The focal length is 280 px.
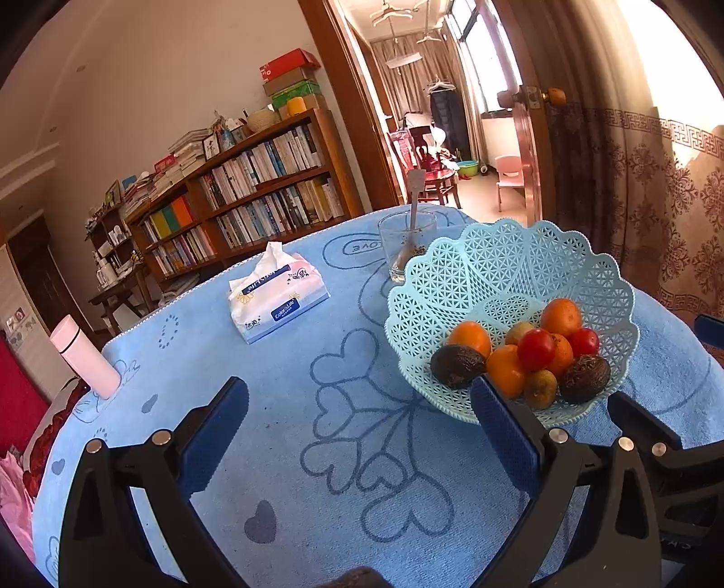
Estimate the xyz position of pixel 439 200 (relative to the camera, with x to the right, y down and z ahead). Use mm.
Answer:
(774, -948, 2499)

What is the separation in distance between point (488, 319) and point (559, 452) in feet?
0.682

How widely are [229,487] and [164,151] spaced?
1844 mm

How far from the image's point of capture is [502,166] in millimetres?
2353

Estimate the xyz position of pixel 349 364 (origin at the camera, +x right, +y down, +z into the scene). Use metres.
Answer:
(-0.009, 0.064, 0.263)

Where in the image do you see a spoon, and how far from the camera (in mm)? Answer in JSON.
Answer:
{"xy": [405, 244], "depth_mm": 317}

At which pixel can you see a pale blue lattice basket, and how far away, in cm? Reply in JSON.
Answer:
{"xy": [498, 253], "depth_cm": 26.8}

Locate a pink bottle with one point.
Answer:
(84,358)

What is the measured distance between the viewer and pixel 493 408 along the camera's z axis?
3.36 inches

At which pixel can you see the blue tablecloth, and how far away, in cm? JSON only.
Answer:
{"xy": [281, 376], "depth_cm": 27.4}

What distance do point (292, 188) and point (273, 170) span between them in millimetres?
134

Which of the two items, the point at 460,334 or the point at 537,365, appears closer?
the point at 537,365

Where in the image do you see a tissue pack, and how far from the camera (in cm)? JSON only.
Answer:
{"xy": [276, 299], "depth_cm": 33.4}

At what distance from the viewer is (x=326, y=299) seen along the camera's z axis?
0.369 m

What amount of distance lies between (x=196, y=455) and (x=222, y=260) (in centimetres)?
167.3

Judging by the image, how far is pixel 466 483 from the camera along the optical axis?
14.4 centimetres

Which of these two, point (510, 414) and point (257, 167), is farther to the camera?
point (257, 167)

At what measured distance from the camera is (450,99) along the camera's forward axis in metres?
3.419

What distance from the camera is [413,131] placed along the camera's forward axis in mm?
2569

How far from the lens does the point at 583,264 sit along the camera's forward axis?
0.652 ft

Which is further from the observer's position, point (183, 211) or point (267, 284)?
point (183, 211)

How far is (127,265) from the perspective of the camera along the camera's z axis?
5.438ft
